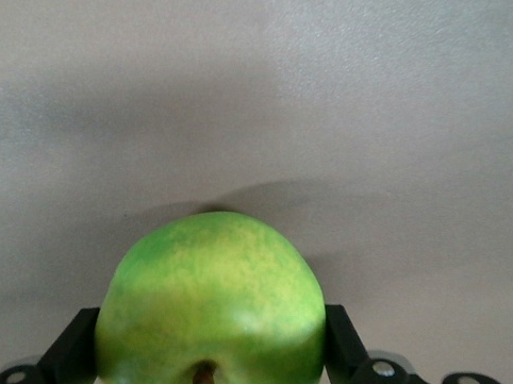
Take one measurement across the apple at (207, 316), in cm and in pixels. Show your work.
Real size ≈ 7.3 cm
Edge pixels: (99, 316), (325, 316)
Size in pixels = 325 - 99 = 226 px
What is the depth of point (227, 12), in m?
0.17
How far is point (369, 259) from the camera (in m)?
0.19
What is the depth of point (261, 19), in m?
0.17
